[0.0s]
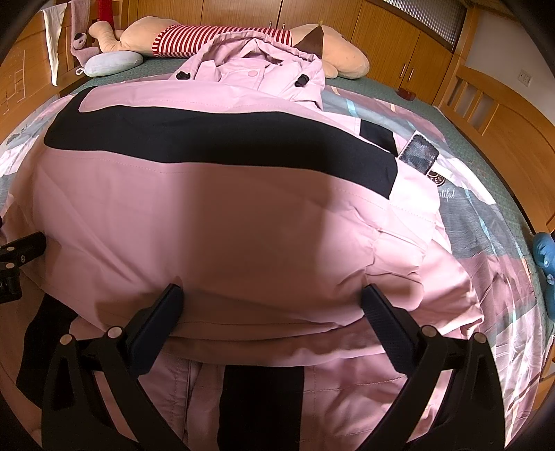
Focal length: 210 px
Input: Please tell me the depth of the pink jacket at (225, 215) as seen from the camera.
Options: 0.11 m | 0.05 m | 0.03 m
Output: 0.11 m
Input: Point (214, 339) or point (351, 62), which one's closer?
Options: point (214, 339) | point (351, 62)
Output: point (214, 339)
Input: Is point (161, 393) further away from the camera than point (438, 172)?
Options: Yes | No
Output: No
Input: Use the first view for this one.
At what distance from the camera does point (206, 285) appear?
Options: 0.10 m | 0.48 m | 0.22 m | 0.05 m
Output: 0.10 m
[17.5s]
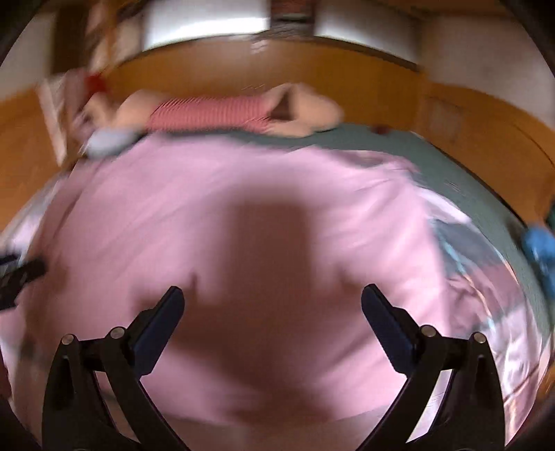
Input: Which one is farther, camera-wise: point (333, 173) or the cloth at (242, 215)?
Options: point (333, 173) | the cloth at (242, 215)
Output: point (333, 173)
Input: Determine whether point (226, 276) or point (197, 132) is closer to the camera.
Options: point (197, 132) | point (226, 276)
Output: point (226, 276)
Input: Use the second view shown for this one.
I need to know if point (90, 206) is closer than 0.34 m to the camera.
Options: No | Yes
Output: Yes
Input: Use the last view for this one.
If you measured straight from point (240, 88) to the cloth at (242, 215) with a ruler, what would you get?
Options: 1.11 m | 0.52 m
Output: 1.11 m
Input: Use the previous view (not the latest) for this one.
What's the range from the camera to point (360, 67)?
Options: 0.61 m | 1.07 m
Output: 0.61 m
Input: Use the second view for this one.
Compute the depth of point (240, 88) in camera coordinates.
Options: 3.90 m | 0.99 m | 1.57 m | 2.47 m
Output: 0.99 m
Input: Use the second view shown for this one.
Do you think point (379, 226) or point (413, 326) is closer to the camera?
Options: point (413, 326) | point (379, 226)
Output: point (413, 326)
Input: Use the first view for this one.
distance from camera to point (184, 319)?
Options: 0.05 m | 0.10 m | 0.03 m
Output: 0.10 m
